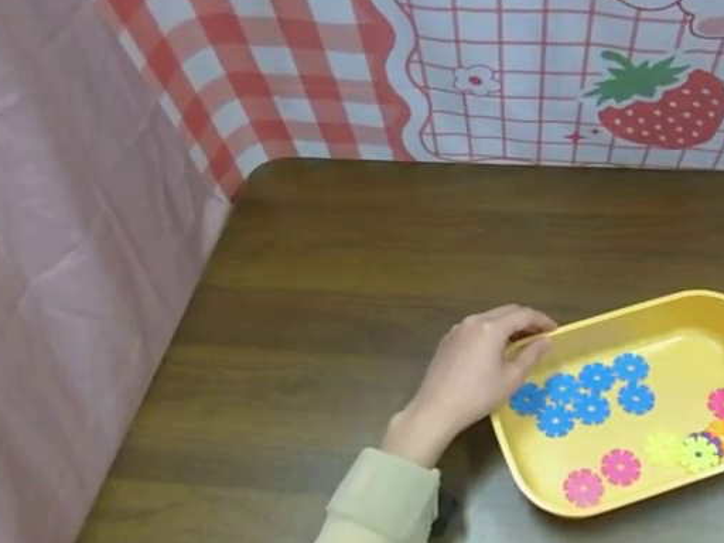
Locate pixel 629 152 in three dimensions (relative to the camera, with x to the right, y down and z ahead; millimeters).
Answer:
(292, -145, 710)

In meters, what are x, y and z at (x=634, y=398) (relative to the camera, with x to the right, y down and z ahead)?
(0.239, 0.125, 0.578)

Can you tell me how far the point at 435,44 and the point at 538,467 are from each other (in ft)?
1.417

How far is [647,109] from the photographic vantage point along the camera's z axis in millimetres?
645

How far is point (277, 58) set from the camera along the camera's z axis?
0.713 metres

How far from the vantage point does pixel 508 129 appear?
72.4 centimetres

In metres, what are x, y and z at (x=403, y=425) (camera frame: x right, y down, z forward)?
(0.032, 0.124, 0.513)

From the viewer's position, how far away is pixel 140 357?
684 millimetres

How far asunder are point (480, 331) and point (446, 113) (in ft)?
1.027

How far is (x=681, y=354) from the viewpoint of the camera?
0.583 m

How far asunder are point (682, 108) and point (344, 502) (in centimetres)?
50.1

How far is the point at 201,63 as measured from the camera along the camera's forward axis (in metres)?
0.724

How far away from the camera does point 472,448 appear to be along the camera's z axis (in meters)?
0.593

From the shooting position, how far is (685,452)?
1.770 ft

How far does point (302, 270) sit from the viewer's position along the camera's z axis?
75.2 centimetres

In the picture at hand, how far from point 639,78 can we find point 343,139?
0.350 metres

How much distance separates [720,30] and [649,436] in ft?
1.291
